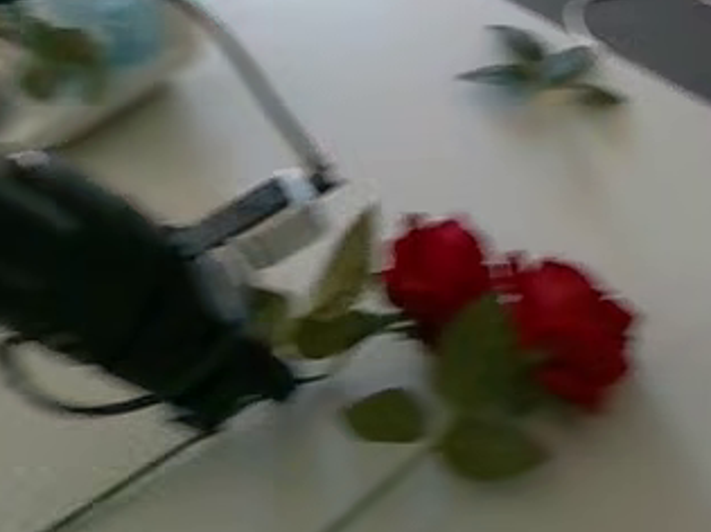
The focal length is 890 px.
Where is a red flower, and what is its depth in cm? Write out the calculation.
Pixel: (583, 343)
Endpoints: (497, 274), (622, 378)
Span in the image = sqrt((622 - 497)^2 + (378 - 274)^2) = 163 px
Real span ≈ 8.5 cm
Depth = focal length * real span / span in the image = 890 * 8.5 / 163 = 46.4 cm
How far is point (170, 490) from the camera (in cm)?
51.3
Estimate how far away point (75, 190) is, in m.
0.396
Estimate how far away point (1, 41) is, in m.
0.887
